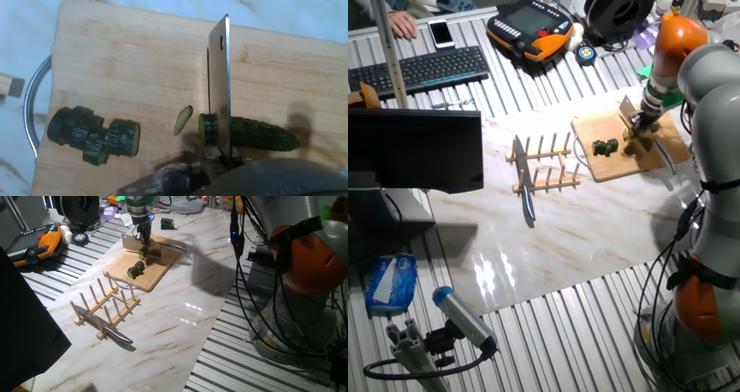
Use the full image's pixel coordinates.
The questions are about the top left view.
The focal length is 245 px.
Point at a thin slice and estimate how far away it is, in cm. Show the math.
Pixel: (182, 120)
Edges: (173, 131), (191, 105)
Span in pixels = √((191 - 173)² + (131 - 105)²) = 32 px
Real span ≈ 3.4 cm
Distance = focal length · real span / span in pixels = 245 · 3.4 / 32 = 26.0 cm
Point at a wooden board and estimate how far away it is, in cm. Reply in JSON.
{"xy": [135, 59], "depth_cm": 26.4}
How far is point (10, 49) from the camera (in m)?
0.280
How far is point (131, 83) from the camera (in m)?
0.265
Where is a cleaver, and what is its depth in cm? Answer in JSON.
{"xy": [218, 81], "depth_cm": 17.7}
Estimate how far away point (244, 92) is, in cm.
26.7
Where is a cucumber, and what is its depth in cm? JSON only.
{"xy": [256, 133], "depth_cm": 22.5}
